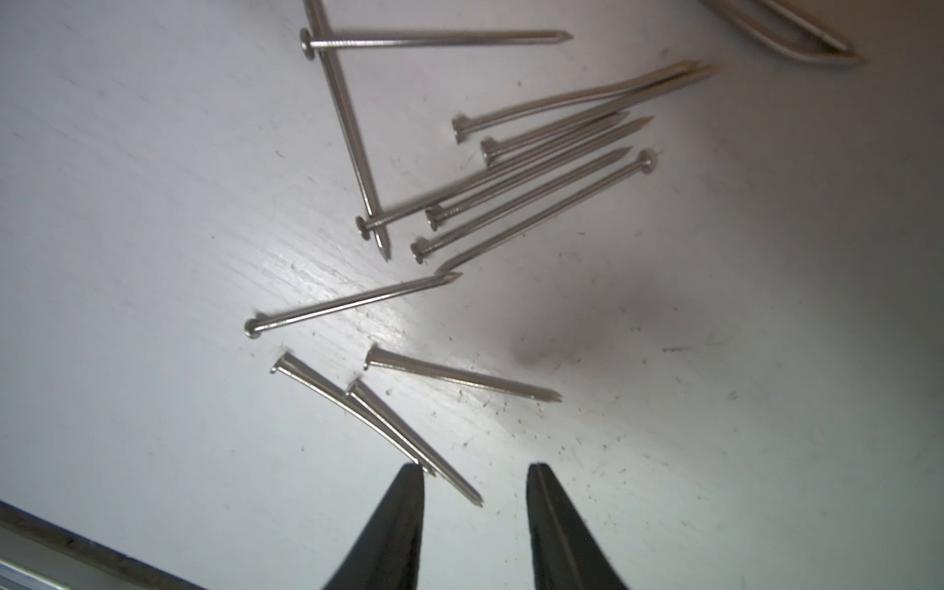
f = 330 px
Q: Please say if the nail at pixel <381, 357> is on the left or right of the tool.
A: left
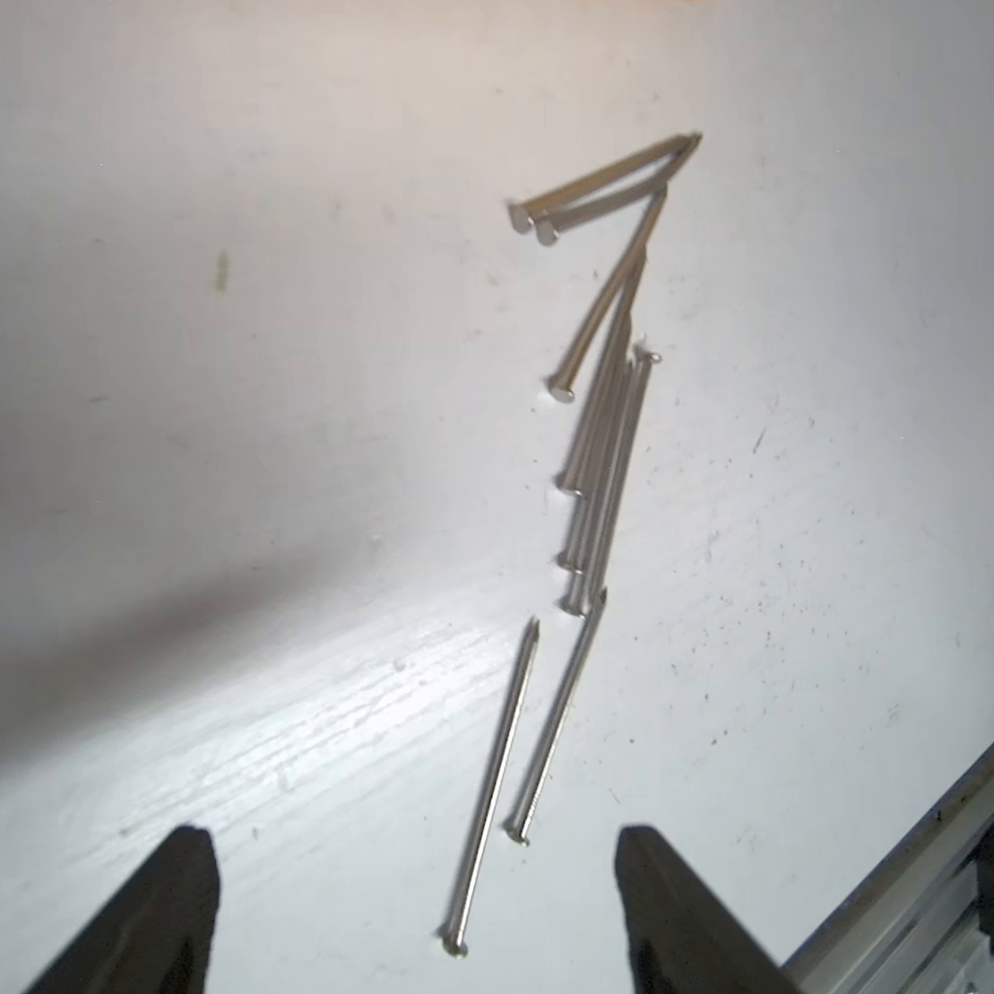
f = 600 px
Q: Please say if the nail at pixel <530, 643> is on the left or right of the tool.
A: right
